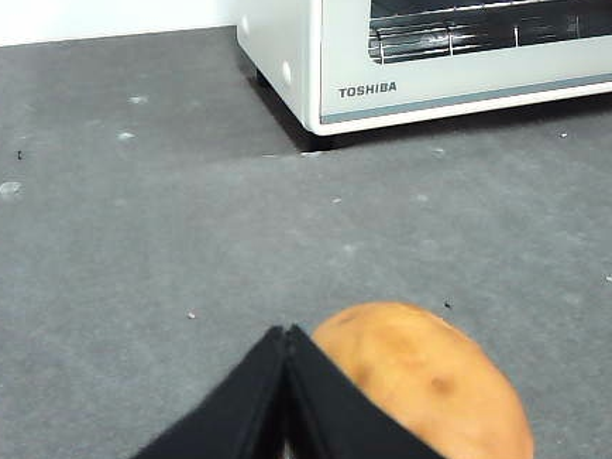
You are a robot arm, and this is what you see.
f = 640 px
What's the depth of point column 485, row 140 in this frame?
Approx. 19 in
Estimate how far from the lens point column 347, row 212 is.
Approx. 16 in
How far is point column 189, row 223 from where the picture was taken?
Approx. 15 in
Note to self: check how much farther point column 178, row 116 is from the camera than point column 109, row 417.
Approx. 10 in
